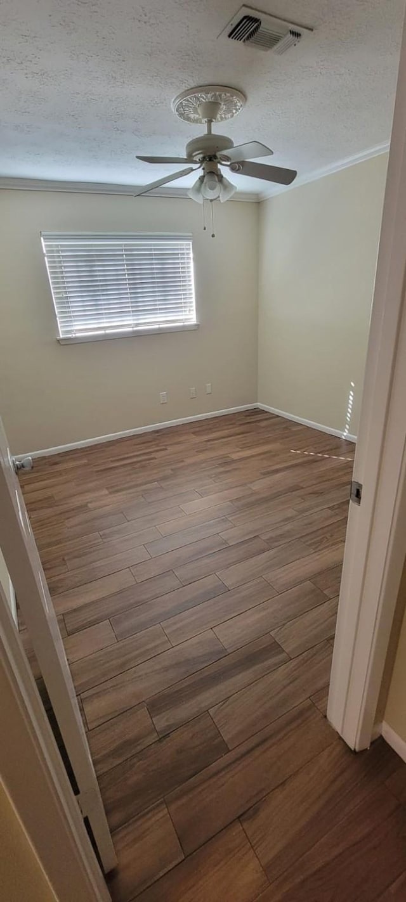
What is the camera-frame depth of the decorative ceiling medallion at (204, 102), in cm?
197.0
